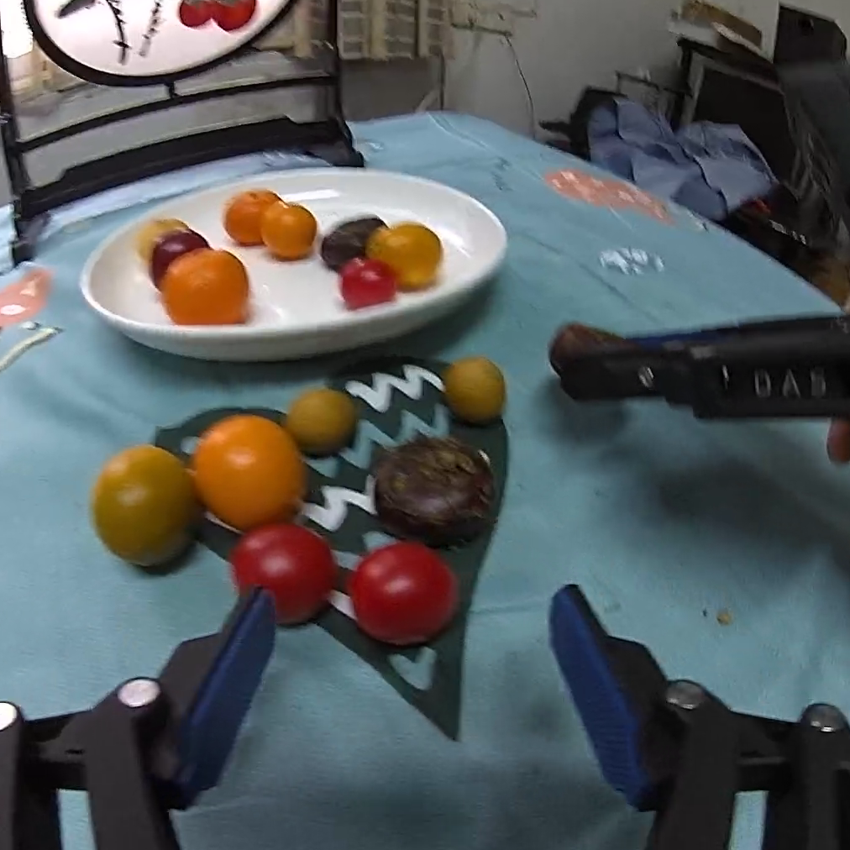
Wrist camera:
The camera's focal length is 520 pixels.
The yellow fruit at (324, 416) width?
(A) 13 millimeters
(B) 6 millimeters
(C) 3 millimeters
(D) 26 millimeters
D

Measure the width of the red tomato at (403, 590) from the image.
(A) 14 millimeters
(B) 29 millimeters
B

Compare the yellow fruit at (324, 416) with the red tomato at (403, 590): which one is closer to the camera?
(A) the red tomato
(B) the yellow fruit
A

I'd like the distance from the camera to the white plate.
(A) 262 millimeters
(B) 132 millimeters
A

